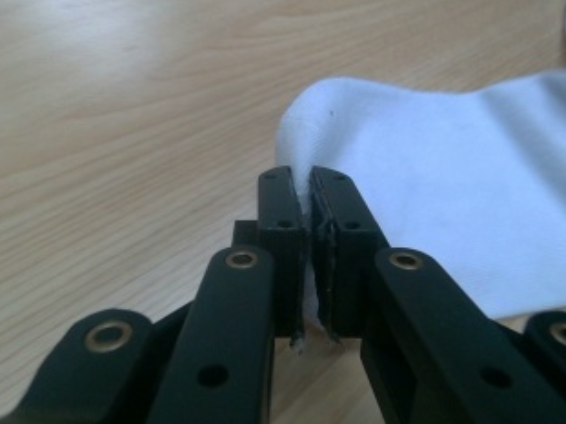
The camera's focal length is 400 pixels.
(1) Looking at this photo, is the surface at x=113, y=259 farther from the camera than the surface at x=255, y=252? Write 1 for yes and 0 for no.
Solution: 1
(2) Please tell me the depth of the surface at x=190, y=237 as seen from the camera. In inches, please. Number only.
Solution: 4.7
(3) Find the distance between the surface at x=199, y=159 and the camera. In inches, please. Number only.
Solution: 5.2
